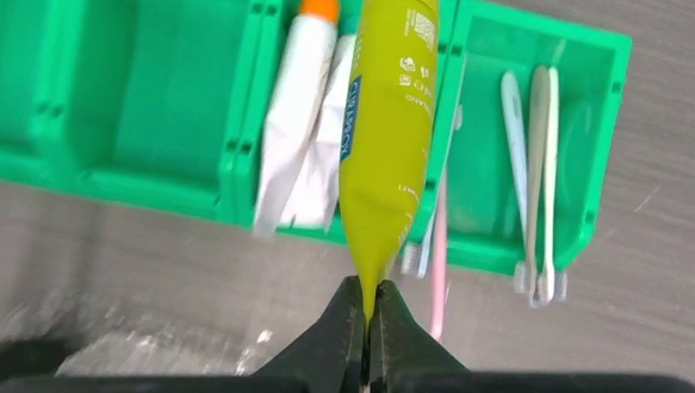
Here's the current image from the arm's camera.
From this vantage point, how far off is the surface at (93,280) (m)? 0.418 metres.
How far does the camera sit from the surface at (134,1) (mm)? 401 millimetres.
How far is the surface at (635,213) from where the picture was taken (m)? 0.418 metres.
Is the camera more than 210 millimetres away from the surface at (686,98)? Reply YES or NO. YES.
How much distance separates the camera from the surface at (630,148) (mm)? 416 millimetres.
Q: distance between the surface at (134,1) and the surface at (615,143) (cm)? 39.4 centimetres.
